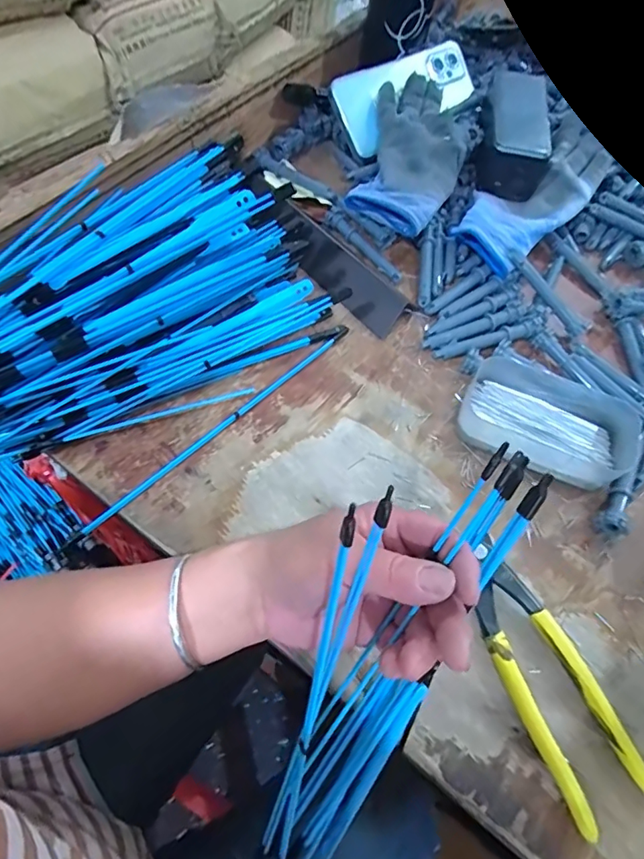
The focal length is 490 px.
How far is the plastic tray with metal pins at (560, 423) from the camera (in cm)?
36.4
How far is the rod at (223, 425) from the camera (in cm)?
35.9
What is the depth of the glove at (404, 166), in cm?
44.9
